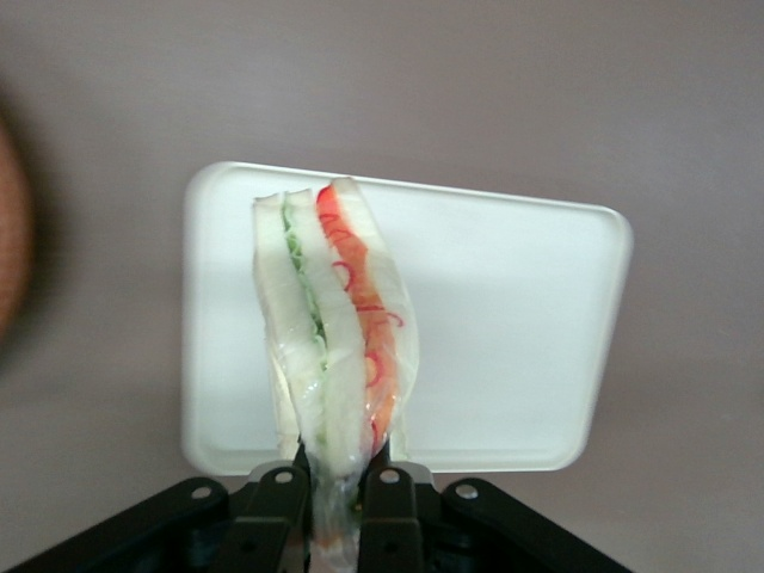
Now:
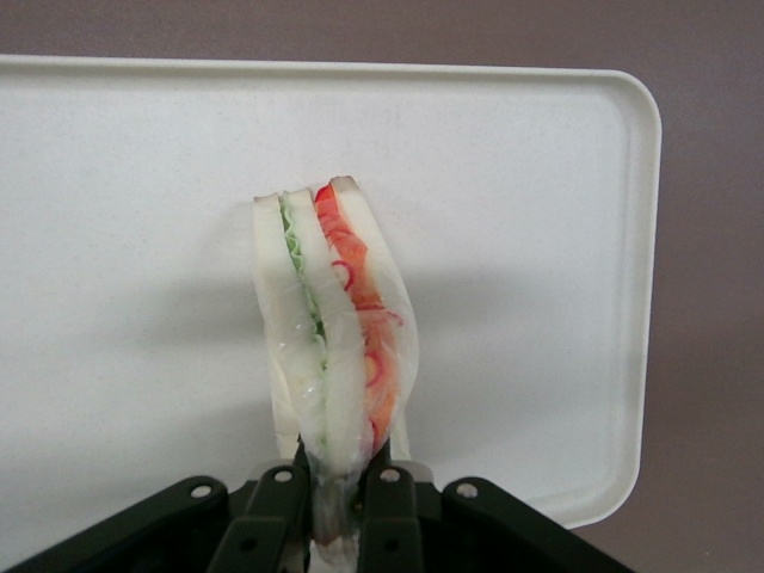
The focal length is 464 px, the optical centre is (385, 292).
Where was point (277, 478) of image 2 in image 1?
on the gripper
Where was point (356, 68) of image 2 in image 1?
[464, 190]
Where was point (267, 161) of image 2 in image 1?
[407, 232]
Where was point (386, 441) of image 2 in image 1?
on the gripper
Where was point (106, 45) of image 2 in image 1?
[342, 164]
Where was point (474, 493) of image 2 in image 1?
on the gripper
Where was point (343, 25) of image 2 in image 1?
[461, 166]
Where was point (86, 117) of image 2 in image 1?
hidden
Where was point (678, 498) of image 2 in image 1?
[608, 469]
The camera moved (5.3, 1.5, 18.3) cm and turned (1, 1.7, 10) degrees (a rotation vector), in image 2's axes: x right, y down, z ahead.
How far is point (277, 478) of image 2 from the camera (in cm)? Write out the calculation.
Match in image 1: it moves with the camera, so can't triangulate
Estimated depth ≈ 11.7 cm
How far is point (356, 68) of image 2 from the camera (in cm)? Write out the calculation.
Match in image 1: (464, 190)
Lens distortion: small
With the camera's turn undone = (464, 190) rotated by (-1, -1.7, -10) degrees = (432, 188)
Parallax in y = 188 - 68 = 120 px
Pixels from centre = 188 - 292 = -104 px
Depth = (focal length * move down - pixels from centre * move ahead) / parallax = (464 * 1.5 - (-104) * 18.3) / 120 = (696 - (-1903.2)) / 120 = 2599.2 / 120 = 21.7 cm
